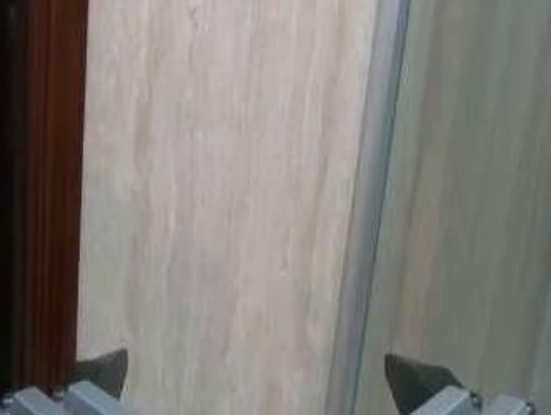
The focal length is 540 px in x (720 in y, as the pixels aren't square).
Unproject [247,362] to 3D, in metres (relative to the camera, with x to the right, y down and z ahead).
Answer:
(-0.044, 0.176, 0.832)

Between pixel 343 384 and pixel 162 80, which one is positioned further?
pixel 343 384

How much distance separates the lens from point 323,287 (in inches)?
35.33

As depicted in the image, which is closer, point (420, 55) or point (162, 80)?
point (162, 80)

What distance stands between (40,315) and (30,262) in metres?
0.049

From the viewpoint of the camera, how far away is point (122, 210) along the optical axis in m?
0.656

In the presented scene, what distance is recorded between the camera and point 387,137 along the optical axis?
87.2 cm

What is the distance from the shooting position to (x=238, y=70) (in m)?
0.720

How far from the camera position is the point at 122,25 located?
612 millimetres

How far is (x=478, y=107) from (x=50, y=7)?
1.859 feet

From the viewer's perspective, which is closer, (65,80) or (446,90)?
(65,80)

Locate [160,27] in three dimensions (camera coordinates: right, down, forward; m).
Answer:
(-0.138, -0.163, 0.641)

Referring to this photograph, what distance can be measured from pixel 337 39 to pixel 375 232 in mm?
241

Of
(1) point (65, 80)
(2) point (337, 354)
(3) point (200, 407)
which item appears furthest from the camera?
(2) point (337, 354)

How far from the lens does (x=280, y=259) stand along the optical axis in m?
0.830

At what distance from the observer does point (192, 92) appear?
683mm

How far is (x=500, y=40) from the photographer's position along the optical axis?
2.459ft

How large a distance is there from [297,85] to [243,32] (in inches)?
4.35

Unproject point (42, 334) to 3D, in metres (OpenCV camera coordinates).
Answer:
(-0.268, 0.109, 0.607)

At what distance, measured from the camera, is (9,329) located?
61.6cm

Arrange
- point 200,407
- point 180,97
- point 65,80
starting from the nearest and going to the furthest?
point 65,80 → point 180,97 → point 200,407

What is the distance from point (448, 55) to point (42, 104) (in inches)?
22.13

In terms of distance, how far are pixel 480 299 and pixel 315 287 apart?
24.4 cm
